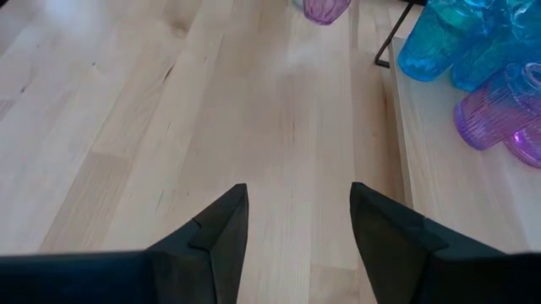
3D dist point (510, 137) to point (22, 228) ... 492 mm
viewer distance to point (139, 62) ... 341 mm
farther object (point (510, 137) | point (22, 228)) ... point (510, 137)
measured depth of point (450, 154) ... 295 mm
